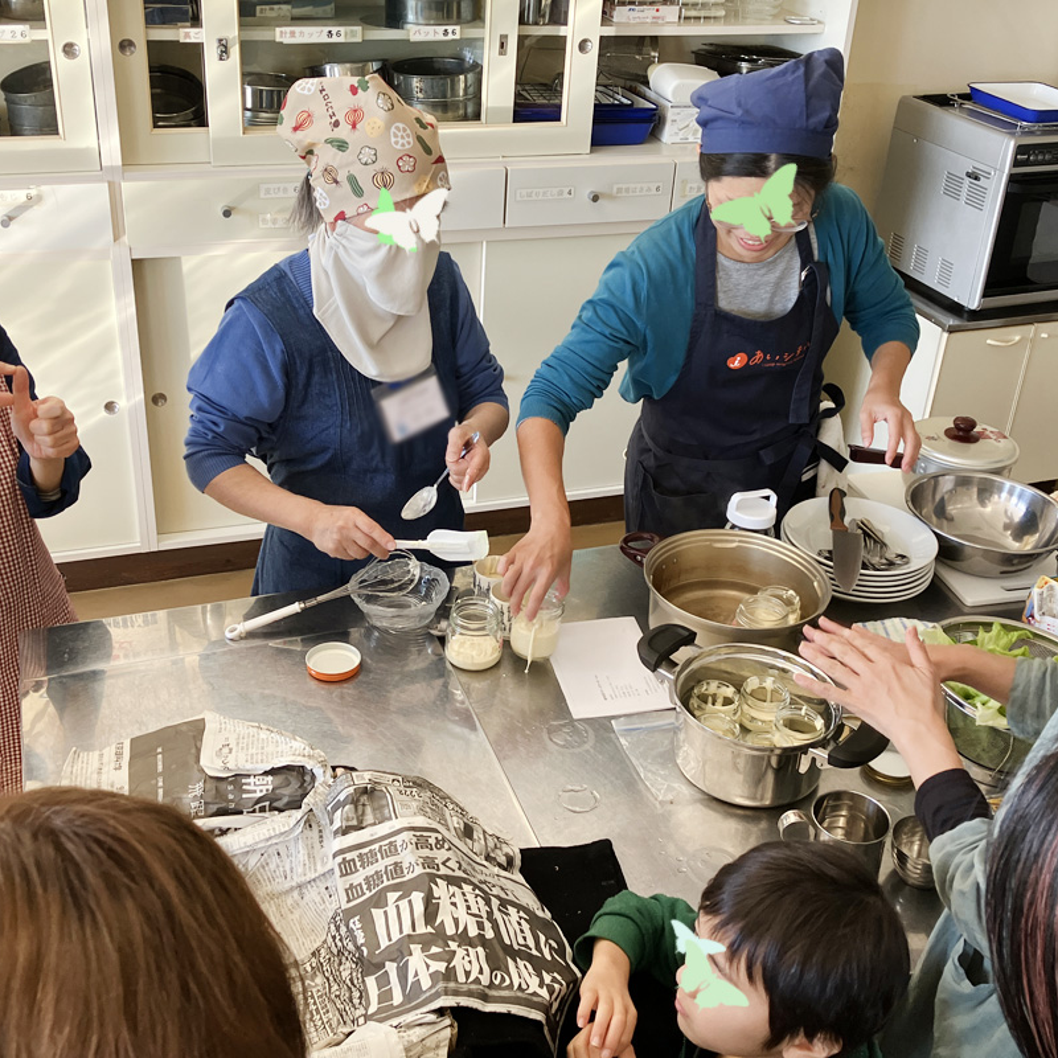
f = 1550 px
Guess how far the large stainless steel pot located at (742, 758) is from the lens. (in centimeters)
185.5 centimeters from the camera.
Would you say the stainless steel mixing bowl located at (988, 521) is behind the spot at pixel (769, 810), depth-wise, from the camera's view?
yes
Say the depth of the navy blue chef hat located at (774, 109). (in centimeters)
223.8 centimeters or so.
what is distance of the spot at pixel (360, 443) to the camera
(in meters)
Roughly 2.326 meters.
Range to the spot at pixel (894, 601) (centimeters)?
Close to 225.1 centimeters.
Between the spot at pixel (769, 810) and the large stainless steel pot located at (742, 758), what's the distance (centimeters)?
Close to 9.4 centimeters.
